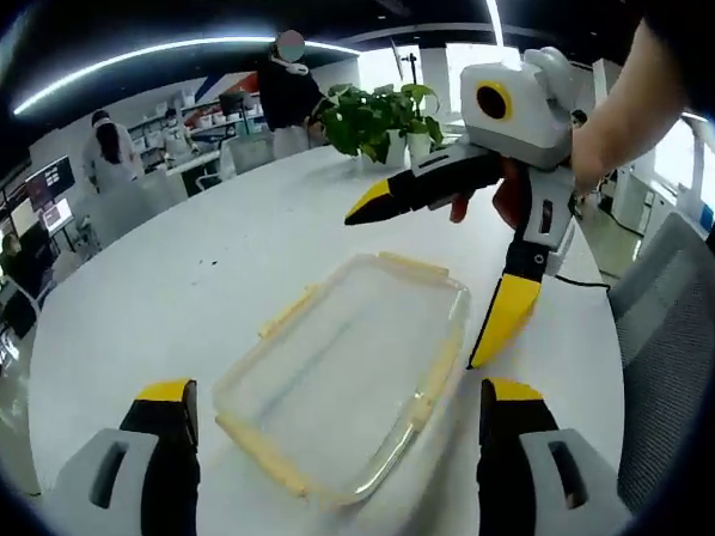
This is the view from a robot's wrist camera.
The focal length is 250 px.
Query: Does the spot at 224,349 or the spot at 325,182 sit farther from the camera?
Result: spot at 325,182
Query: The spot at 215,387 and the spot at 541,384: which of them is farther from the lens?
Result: spot at 215,387
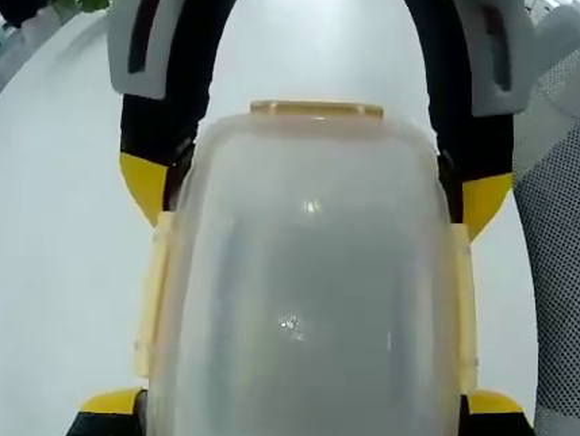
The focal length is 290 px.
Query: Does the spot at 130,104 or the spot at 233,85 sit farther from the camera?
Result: spot at 233,85
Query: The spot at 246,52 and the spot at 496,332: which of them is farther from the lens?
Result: spot at 246,52
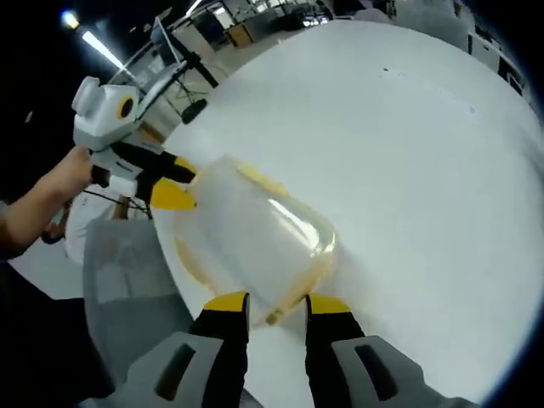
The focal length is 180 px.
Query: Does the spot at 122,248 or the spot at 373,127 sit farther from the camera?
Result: spot at 122,248
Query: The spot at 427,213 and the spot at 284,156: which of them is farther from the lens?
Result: spot at 284,156
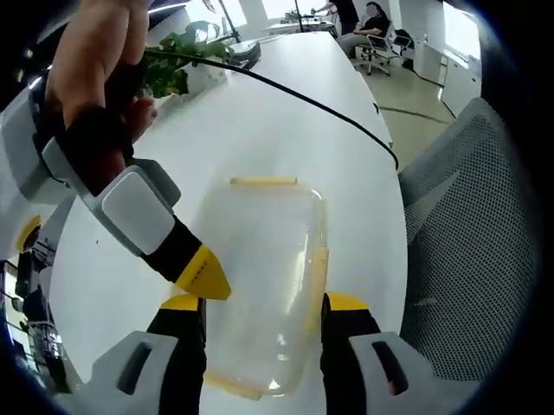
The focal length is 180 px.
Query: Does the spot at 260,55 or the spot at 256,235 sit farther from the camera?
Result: spot at 260,55
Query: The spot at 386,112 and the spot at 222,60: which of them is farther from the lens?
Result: spot at 386,112
